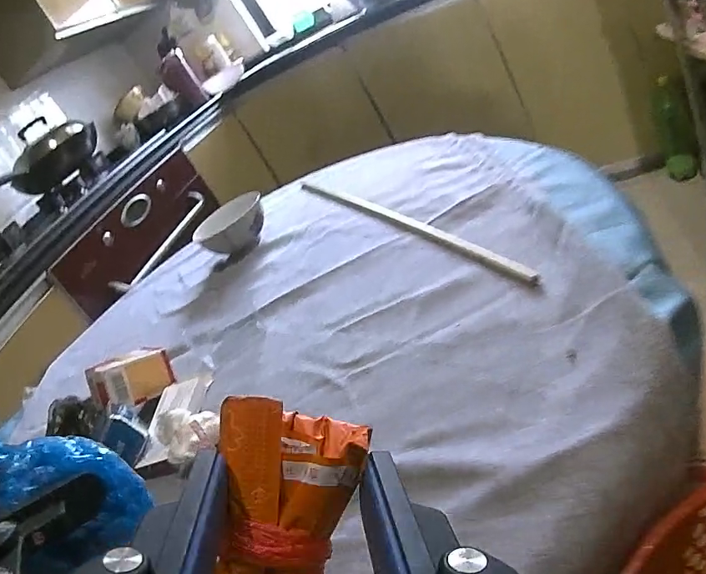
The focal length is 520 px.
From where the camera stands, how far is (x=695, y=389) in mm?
270

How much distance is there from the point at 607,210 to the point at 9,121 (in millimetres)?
1741

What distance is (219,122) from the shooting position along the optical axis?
149.5 cm

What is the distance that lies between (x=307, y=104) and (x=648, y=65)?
1.068m

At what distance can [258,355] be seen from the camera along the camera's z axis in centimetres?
48.8

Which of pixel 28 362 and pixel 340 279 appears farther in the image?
pixel 28 362

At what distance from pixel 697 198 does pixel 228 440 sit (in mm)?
1573

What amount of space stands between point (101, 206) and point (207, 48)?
1.104 metres

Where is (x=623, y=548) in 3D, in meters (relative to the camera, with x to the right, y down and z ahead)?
(0.150, 0.134, 0.221)

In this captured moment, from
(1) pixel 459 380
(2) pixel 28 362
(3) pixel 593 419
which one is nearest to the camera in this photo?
(3) pixel 593 419

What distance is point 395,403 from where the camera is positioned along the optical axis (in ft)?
1.152

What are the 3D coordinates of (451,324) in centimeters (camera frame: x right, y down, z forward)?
(7.6, 2.8, 39.2)

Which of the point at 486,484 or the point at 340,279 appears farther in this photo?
the point at 340,279

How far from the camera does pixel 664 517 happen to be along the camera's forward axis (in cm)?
23.6

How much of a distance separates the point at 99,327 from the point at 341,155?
3.362 ft

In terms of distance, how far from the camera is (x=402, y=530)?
8.5 cm

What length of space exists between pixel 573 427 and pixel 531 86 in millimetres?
1363

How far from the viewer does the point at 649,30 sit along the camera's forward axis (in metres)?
1.179

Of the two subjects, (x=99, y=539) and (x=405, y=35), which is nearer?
(x=99, y=539)

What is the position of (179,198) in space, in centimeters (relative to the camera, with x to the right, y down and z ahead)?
(-42.6, -22.4, 121.3)

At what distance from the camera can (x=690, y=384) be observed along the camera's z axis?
25.7 centimetres

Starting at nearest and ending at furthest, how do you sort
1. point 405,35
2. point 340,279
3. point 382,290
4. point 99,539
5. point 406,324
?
point 99,539
point 406,324
point 382,290
point 340,279
point 405,35

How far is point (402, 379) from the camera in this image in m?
0.369
